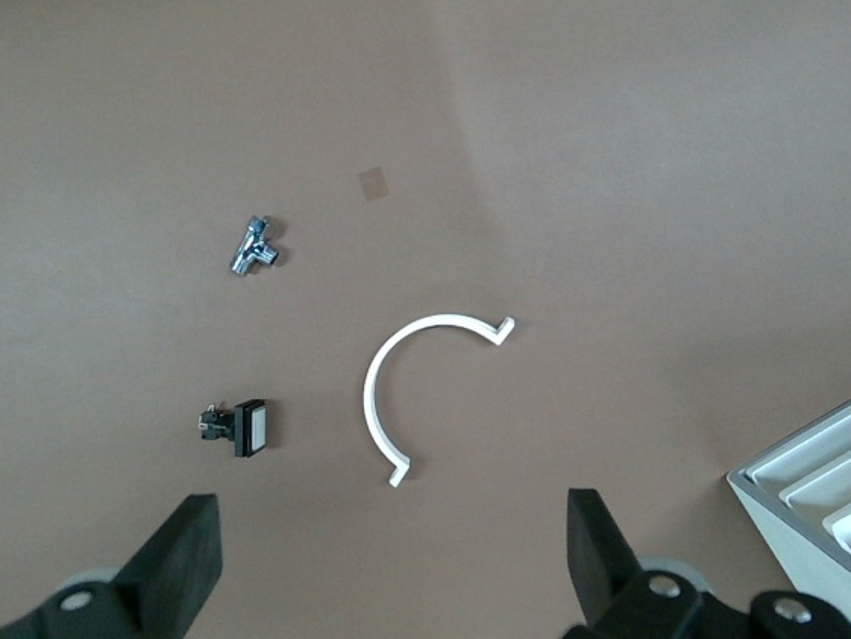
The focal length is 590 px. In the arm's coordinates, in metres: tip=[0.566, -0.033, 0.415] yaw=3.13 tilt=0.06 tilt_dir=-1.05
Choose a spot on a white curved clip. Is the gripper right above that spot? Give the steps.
White curved clip: pixel (457, 321)
Going straight down, the gripper lands at: (436, 327)
Offset right in the picture ≈ 0.020 m
Offset up in the picture ≈ 0.007 m
Picture right, in the arm's axes = (cos(yaw), sin(yaw)) = (cos(3.13), sin(3.13)) = (-1.000, 0.012)
Picture up, in the arm's axes = (-sin(yaw), cos(yaw)) = (-0.012, -1.000)
Move = offset right × picture right + offset up × picture up = 0.020 × (-1.000, 0.012) + 0.007 × (-0.012, -1.000) = (-0.020, -0.007) m
New position = tip + move = (0.566, -0.033) + (-0.020, -0.007) = (0.546, -0.040) m
Distance to move = √((-0.020)² + (-0.007)²) = 0.021 m
Lined up (within 0.02 m)? 0.021 ≥ 0.02, so no
